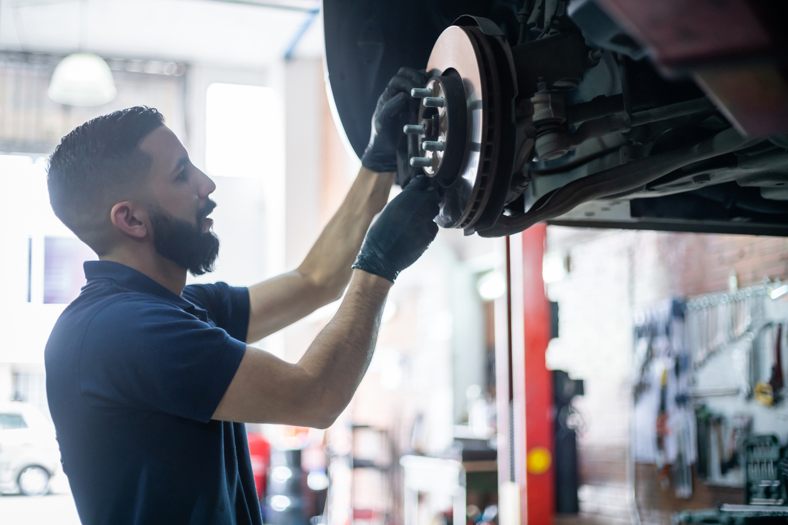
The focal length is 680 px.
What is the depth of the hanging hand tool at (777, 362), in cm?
331.1
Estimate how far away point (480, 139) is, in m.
1.039
